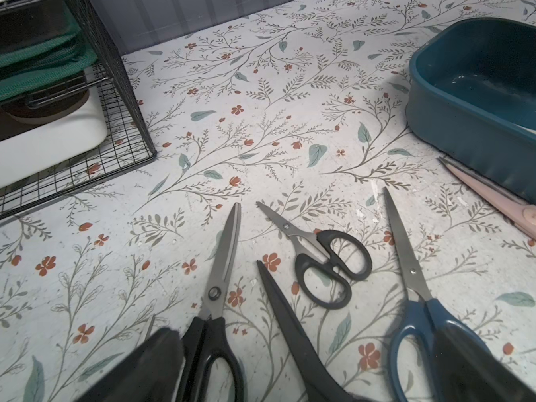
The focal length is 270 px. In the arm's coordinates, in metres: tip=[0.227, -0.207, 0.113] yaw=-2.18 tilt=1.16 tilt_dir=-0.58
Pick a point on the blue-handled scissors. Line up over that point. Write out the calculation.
Blue-handled scissors: at (427, 315)
Going straight down, the gripper lands at: (315, 375)
Gap right in the picture ≈ 0.079 m
Gap up in the picture ≈ 0.032 m
Picture right, in the arm's axes = (cos(yaw), sin(yaw)) = (cos(-2.18), sin(-2.18)) = (-0.572, -0.820)
Picture up, in the arm's axes = (-sin(yaw), cos(yaw)) = (0.820, -0.572)
Move = gap right · picture right + gap up · picture up = 0.079 · (-0.572, -0.820) + 0.032 · (0.820, -0.572) = (-0.019, -0.083) m
Target = tip + move = (0.227, -0.207) + (-0.019, -0.083) = (0.208, -0.290) m
Distance to move = √((-0.019)² + (-0.083)²) = 0.085 m
Lined up already (within 0.02 m)? 0.085 ≥ 0.02, so no
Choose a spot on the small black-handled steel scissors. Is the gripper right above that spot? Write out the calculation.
Small black-handled steel scissors: at (321, 240)
Going straight down, the gripper lands at: (315, 375)
Gap right in the picture ≈ 0.008 m
Gap up in the picture ≈ 0.090 m
Picture right, in the arm's axes = (cos(yaw), sin(yaw)) = (cos(-2.18), sin(-2.18)) = (-0.572, -0.820)
Picture up, in the arm's axes = (-sin(yaw), cos(yaw)) = (0.820, -0.572)
Move = gap right · picture right + gap up · picture up = 0.008 · (-0.572, -0.820) + 0.090 · (0.820, -0.572) = (0.069, -0.058) m
Target = tip + move = (0.227, -0.207) + (0.069, -0.058) = (0.296, -0.265) m
Distance to move = √(0.069² + (-0.058)²) = 0.090 m
Lined up (within 0.02 m)? 0.090 ≥ 0.02, so no
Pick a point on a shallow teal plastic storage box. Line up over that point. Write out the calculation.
Shallow teal plastic storage box: at (494, 74)
Going straight down, the gripper lands at: (315, 375)
Gap right in the picture ≈ 0.228 m
Gap up in the picture ≈ 0.286 m
Picture right, in the arm's axes = (cos(yaw), sin(yaw)) = (cos(-2.18), sin(-2.18)) = (-0.572, -0.820)
Picture up, in the arm's axes = (-sin(yaw), cos(yaw)) = (0.820, -0.572)
Move = gap right · picture right + gap up · picture up = 0.228 · (-0.572, -0.820) + 0.286 · (0.820, -0.572) = (0.104, -0.351) m
Target = tip + move = (0.227, -0.207) + (0.104, -0.351) = (0.331, -0.558) m
Distance to move = √(0.104² + (-0.351)²) = 0.366 m
Lined up already (within 0.02 m)? 0.366 ≥ 0.02, so no
